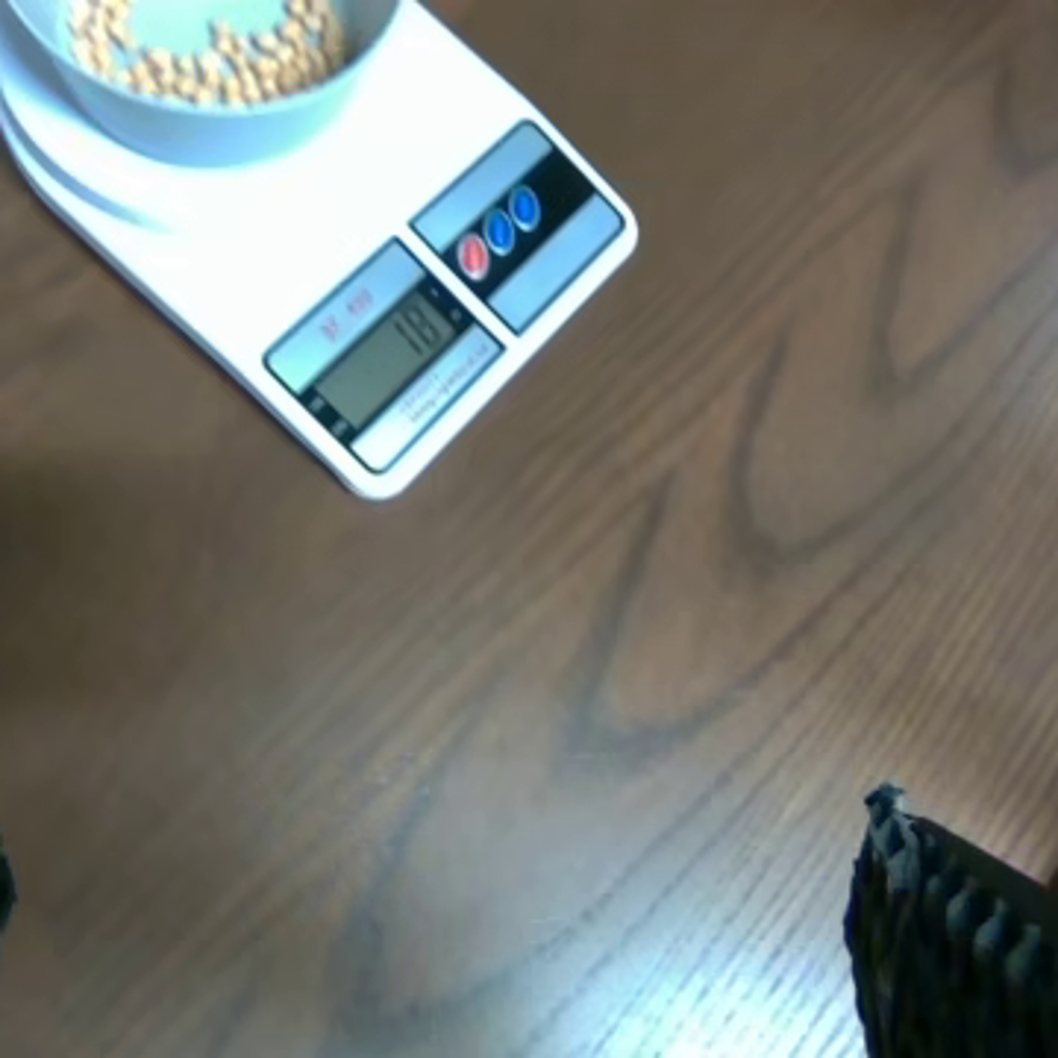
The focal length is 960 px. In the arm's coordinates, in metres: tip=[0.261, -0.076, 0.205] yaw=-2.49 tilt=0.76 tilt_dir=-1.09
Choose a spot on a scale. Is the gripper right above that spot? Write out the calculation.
Scale: pixel (374, 265)
Where the gripper would land: (316, 830)
Gap right in the image ≈ 0.009 m
Gap up in the image ≈ 0.184 m
Image right, in the arm's axes = (cos(yaw), sin(yaw)) = (cos(-2.49), sin(-2.49)) = (-0.795, -0.606)
Image up, in the arm's axes = (-sin(yaw), cos(yaw)) = (0.606, -0.795)
Move = gap right * image right + gap up * image up = 0.009 * (-0.795, -0.606) + 0.184 * (0.606, -0.795) = (0.104, -0.152) m
Target = tip + move = (0.261, -0.076) + (0.104, -0.152) = (0.365, -0.228) m
Length of the move = sqrt(0.104^2 + (-0.152)^2) = 0.184 m
Lined up (within 0.02 m)? 0.184 >= 0.02, so no
